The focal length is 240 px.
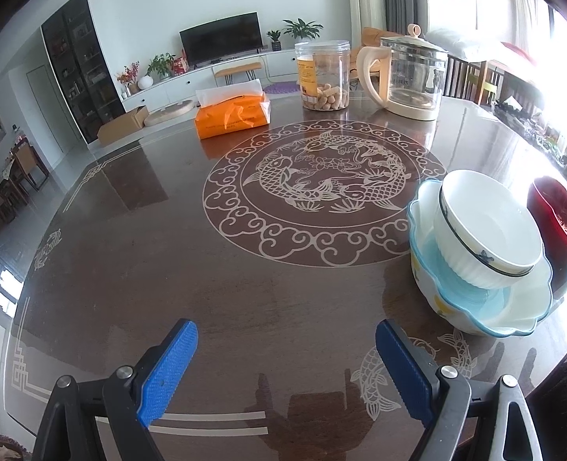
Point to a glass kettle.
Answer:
(409, 80)

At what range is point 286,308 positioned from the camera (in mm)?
203

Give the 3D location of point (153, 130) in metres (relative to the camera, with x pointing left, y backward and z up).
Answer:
(1.338, -2.111, 1.077)

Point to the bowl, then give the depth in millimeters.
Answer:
(488, 231), 171 millimeters

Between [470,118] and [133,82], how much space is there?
3242 mm

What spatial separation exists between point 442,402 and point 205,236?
0.884 ft

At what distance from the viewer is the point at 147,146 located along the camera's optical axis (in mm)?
507

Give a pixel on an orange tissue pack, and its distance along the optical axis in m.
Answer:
(232, 113), 0.429 m

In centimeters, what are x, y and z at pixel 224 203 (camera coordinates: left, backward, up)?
(7.6, -30.7, 3.5)

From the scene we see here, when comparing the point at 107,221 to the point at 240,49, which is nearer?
the point at 107,221

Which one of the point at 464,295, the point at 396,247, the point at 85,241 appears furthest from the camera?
the point at 85,241

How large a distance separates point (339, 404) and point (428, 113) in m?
0.554

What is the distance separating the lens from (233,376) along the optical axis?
167mm

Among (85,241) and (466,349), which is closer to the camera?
(466,349)

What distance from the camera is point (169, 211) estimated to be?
0.315 metres

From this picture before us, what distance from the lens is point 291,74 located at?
237.3 cm

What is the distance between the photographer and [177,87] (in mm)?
2247

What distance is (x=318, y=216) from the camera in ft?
0.887

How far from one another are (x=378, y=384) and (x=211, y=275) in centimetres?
18.6

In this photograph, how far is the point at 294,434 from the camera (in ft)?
0.431
